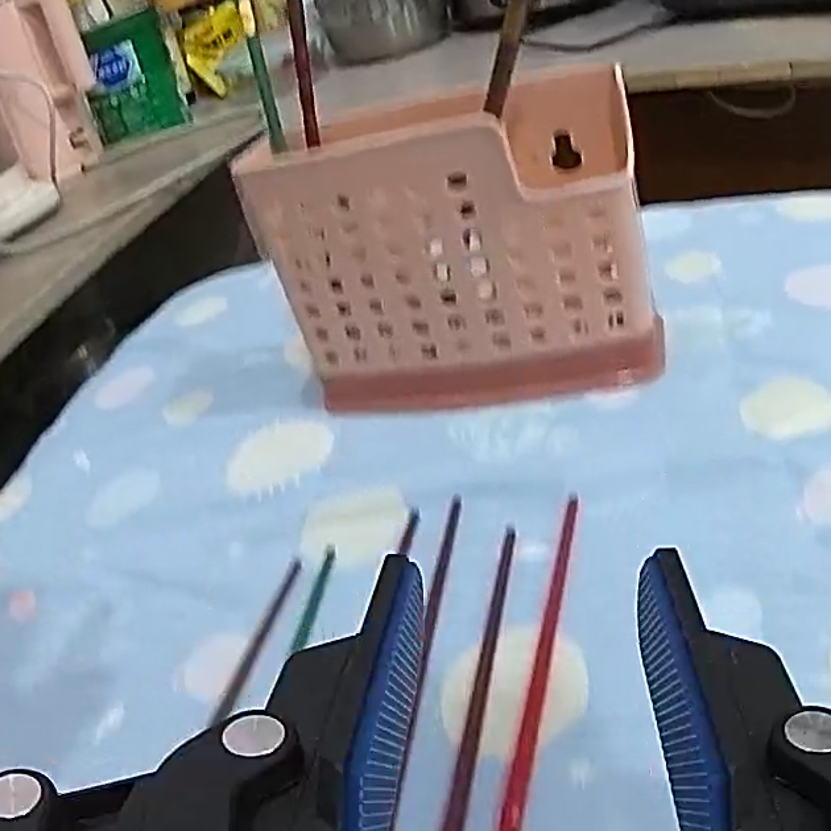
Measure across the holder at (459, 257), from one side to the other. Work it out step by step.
Actual size ≈ 15.9 cm
Opposite edges: (423, 96), (471, 404)
Size in the image = √((471 − 423)² + (404 − 96)²) = 312 px
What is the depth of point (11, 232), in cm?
68.1
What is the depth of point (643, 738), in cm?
24.4
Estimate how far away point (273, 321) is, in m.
0.549
